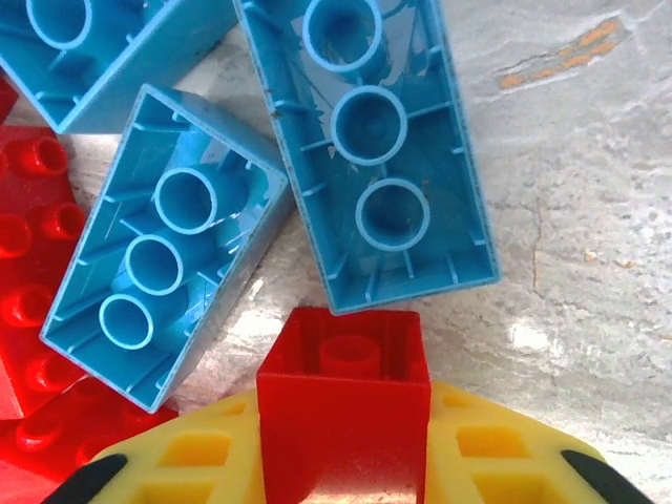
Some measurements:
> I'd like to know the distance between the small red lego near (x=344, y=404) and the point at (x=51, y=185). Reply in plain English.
8.8 cm or so.
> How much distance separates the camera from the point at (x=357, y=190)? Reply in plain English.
Its depth is about 9.1 cm.
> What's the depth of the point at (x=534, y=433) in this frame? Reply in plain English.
I'd estimate 6.7 cm.
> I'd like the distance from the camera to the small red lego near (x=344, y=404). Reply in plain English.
7.0 cm or so.
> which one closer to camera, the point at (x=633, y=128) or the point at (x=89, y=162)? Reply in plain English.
Closer: the point at (x=633, y=128)
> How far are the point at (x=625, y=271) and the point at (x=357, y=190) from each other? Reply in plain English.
About 6.2 cm apart.
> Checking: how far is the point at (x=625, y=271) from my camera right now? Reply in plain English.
The camera is 9.0 cm from the point at (x=625, y=271).
